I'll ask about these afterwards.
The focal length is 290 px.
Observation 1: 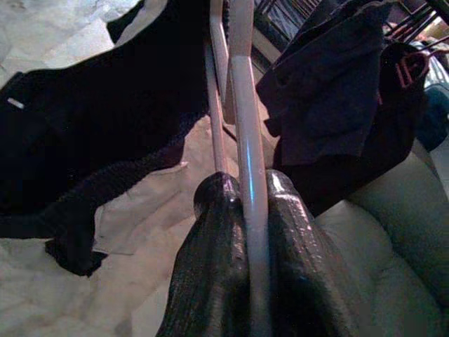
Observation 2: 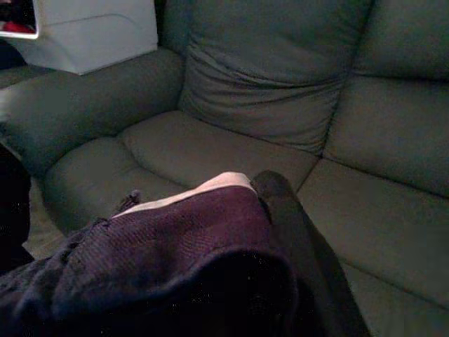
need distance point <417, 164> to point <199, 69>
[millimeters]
585

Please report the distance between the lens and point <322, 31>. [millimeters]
633

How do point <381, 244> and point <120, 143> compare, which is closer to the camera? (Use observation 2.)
point <381, 244>

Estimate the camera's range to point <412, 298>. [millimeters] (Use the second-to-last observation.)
744

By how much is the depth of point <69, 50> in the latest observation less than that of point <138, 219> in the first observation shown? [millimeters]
135

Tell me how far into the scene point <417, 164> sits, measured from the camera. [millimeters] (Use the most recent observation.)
598

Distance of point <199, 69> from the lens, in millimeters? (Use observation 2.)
795

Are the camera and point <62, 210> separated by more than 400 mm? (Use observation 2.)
yes

